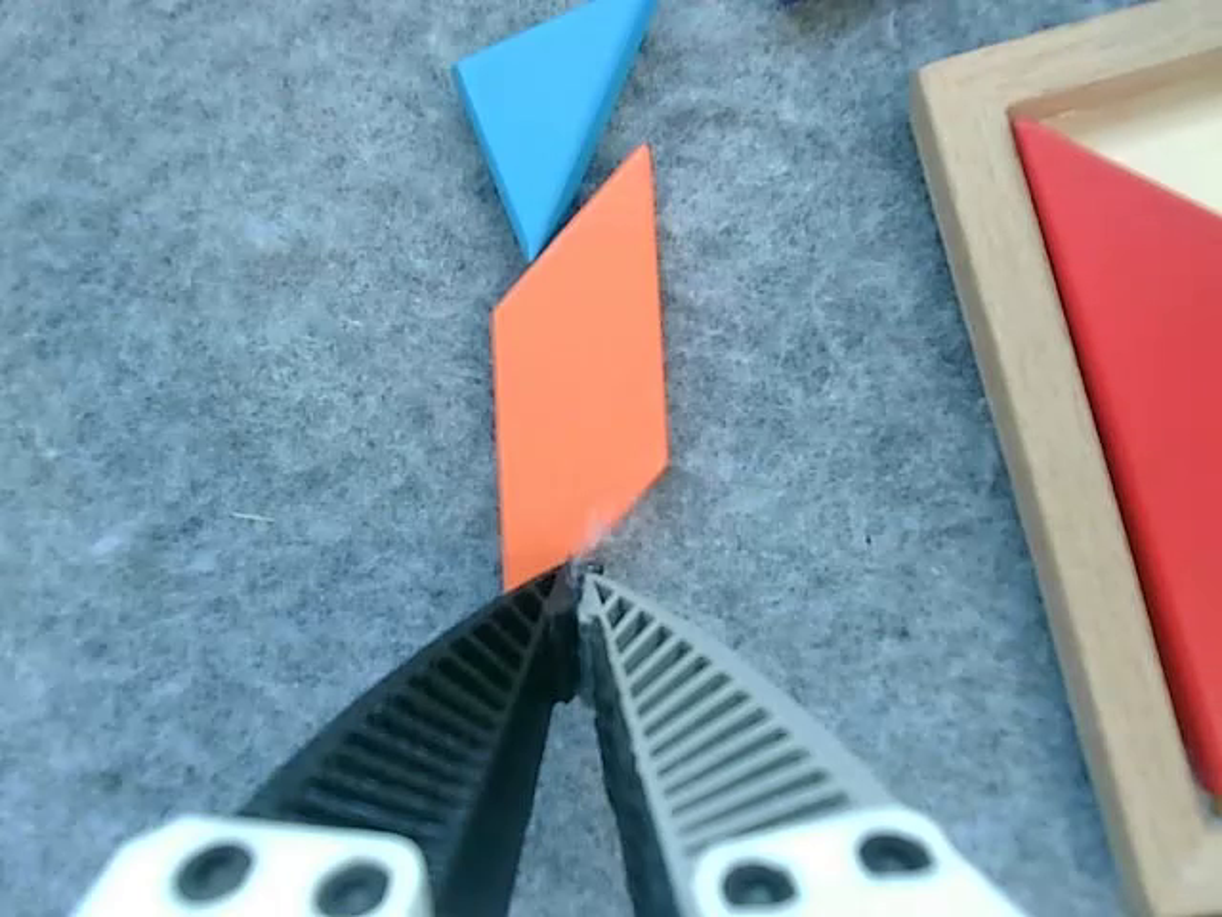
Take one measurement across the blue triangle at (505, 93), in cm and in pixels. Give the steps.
Physical span: about 2.5 cm
Opposite edges: (450, 69), (601, 135)
Span in the image = sqrt((601 - 450)^2 + (135 - 69)^2) = 165 px
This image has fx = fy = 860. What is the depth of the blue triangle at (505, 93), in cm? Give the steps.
Distance from the camera = focal length * physical span / span in the image = 860 * 2.5 / 165 = 13.0 cm
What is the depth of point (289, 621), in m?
0.135
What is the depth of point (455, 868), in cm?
7.4
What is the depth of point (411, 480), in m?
0.135
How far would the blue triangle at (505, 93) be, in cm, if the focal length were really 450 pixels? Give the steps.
Distance from the camera = focal length * physical span / span in the image = 450 * 2.5 / 165 = 6.8 cm
